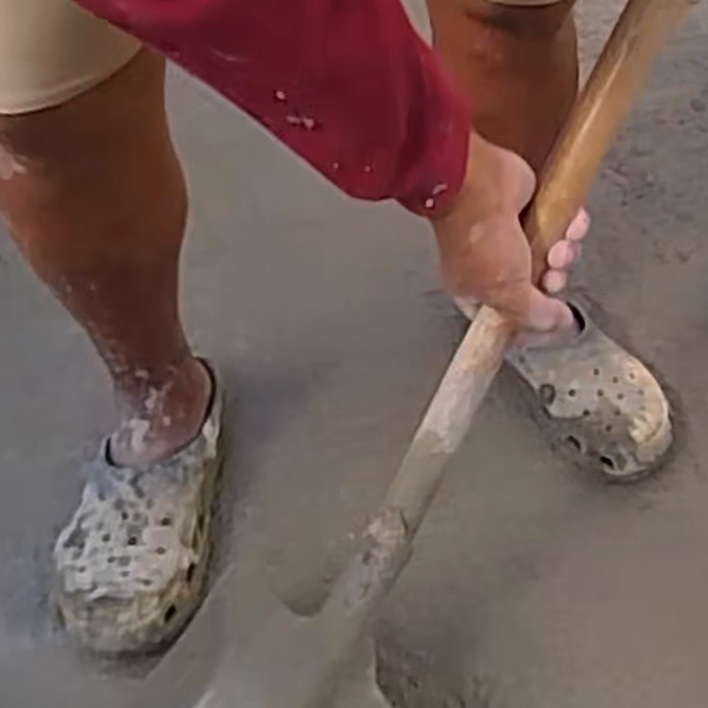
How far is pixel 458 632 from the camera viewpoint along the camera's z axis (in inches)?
34.88

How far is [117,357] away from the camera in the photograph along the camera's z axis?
2.780 feet

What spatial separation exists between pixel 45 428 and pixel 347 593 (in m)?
0.447

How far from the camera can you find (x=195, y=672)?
0.853 meters

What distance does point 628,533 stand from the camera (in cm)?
92.7

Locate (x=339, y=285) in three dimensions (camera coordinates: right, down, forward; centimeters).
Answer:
(-1.1, -8.3, 114.8)

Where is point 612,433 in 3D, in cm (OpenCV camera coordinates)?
(25.7, 7.8, 93.7)

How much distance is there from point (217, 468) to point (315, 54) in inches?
24.49

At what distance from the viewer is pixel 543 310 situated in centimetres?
62.7

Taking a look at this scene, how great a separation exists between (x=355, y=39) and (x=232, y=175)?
787mm

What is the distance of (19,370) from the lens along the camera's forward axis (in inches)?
42.89

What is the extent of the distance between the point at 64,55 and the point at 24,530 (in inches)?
22.00

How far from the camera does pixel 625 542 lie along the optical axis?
923 millimetres

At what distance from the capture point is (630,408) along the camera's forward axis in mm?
945

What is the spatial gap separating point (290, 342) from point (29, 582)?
34.3 centimetres

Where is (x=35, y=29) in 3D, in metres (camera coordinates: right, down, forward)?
(-0.164, -0.175, 0.539)

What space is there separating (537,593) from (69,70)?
1.992ft

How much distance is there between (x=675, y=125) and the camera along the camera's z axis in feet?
4.106
